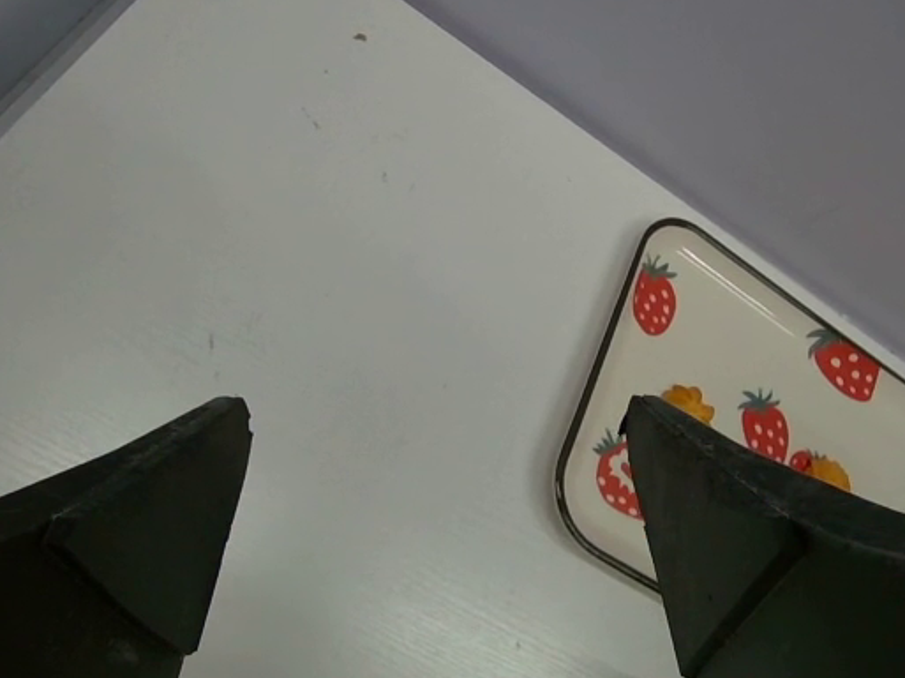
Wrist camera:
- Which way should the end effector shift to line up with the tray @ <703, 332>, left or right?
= right
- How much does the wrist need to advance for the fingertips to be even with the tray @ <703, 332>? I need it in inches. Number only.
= 9.5
